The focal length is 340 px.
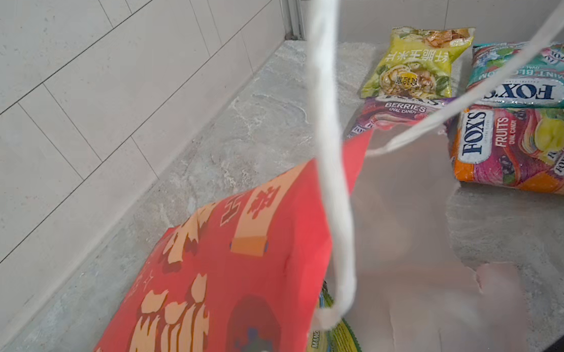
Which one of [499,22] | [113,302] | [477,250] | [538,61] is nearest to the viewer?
[477,250]

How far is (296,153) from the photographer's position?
537mm

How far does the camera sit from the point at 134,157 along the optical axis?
55.6 cm

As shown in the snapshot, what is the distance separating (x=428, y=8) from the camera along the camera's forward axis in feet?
2.29

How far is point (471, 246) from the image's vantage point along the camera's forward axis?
37.2 centimetres

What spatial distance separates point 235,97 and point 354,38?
302mm

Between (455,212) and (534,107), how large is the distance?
0.547 ft

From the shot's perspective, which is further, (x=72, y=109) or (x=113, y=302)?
(x=72, y=109)

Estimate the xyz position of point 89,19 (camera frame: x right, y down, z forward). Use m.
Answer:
(-0.259, -0.193, 0.473)

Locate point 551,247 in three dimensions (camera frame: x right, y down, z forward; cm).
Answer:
(27.6, 7.0, 35.5)

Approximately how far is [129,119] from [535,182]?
551 millimetres

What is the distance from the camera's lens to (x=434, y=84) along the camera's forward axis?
537 mm

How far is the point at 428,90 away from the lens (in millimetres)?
539

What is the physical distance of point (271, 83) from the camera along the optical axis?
704 mm

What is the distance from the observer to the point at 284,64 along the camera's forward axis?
0.74 m

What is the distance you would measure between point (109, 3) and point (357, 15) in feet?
1.60

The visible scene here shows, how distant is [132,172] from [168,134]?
0.305 ft

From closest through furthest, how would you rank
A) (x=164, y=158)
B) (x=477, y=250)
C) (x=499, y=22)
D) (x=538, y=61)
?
(x=477, y=250) < (x=538, y=61) < (x=164, y=158) < (x=499, y=22)

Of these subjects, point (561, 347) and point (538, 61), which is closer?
point (561, 347)

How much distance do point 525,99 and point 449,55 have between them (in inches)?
5.13

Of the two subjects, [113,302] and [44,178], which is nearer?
[113,302]

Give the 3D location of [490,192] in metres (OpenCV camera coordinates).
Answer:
(0.248, 0.021, 0.418)

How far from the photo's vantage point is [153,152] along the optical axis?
0.58 m
